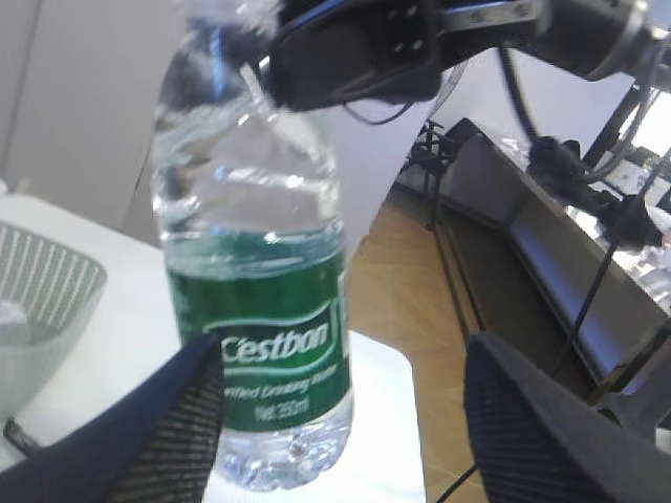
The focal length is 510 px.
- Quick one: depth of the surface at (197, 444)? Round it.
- Roughly 0.10 metres.
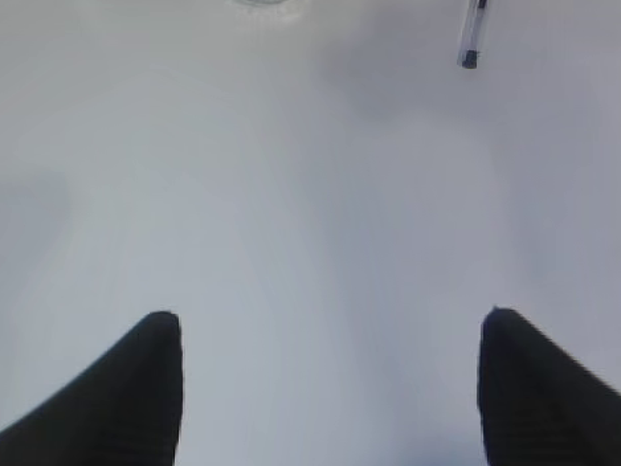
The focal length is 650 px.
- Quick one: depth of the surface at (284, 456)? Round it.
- Roughly 0.36 metres.
